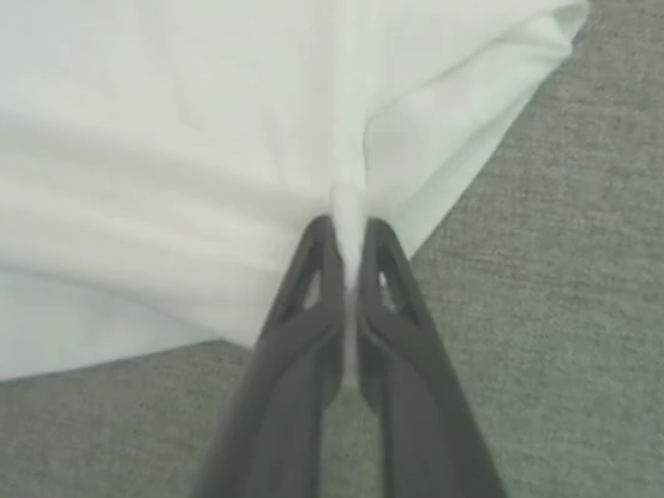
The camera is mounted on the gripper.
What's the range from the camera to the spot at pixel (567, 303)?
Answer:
Approx. 0.106 meters.
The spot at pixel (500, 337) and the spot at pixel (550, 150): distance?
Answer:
Approx. 0.035 meters.
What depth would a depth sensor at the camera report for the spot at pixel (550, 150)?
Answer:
Approx. 0.108 meters.
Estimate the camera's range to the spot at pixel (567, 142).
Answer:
Approx. 0.107 meters.
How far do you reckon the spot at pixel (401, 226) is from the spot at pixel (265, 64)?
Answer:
Approx. 0.042 meters.
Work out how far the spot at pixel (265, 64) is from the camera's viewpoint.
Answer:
Approx. 0.116 meters.
